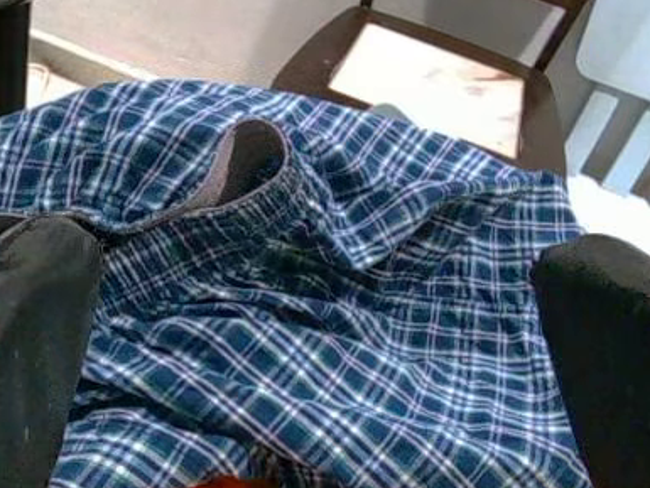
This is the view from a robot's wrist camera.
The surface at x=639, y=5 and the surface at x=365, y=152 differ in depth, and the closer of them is the surface at x=365, y=152.
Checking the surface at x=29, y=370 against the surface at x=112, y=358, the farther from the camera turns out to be the surface at x=112, y=358.
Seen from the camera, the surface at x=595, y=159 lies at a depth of 126.1 centimetres.
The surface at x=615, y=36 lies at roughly 115.8 centimetres from the camera.
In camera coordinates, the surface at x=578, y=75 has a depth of 120.7 centimetres.
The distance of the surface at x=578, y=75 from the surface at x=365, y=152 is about 87.4 centimetres.
